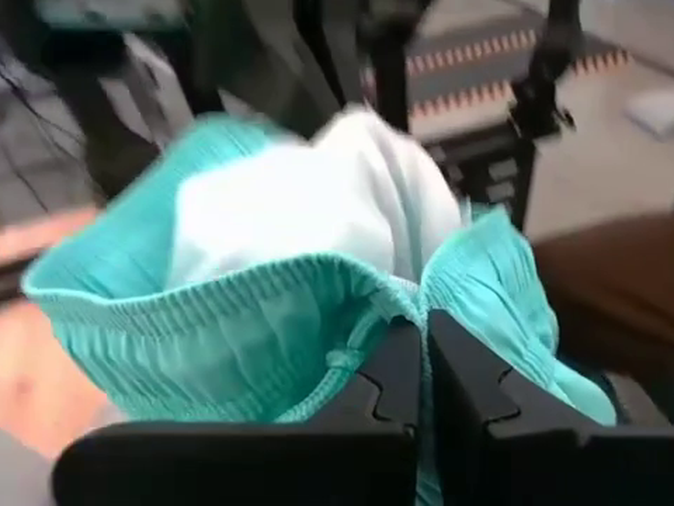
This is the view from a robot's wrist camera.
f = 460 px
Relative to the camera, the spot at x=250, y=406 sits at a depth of 0.129 meters.
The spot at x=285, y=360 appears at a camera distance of 0.123 meters.
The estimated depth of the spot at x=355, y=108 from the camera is 0.202 meters.
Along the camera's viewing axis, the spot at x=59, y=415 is 0.504 meters out.
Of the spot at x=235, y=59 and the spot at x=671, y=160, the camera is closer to the spot at x=235, y=59.
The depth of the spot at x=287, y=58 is 0.189 meters.
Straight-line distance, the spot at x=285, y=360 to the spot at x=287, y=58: 0.127 meters.
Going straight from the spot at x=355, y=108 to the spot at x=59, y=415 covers 0.486 meters.
